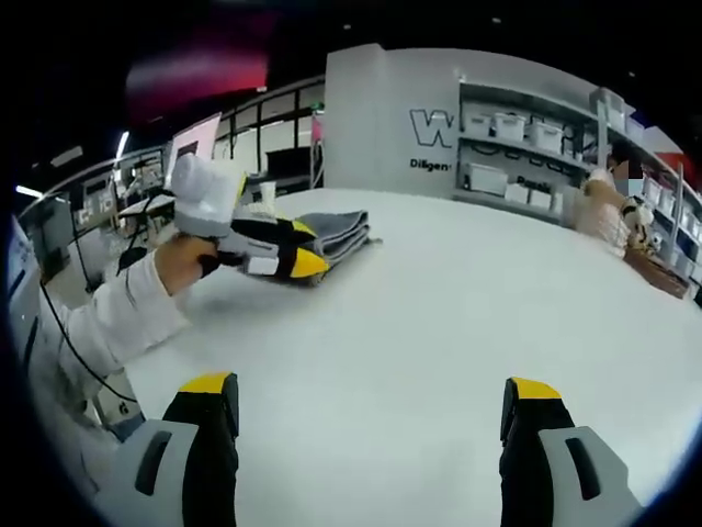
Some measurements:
The distance between the camera and the spot at 292,432 comes out to 13 cm.
Comparing the spot at 483,284 with the spot at 346,217, the object at greater depth is the spot at 346,217.
The estimated depth of the spot at 269,292 from the camera is 29 cm.
The spot at 292,432 and the spot at 483,284 sit about 31 cm from each other.
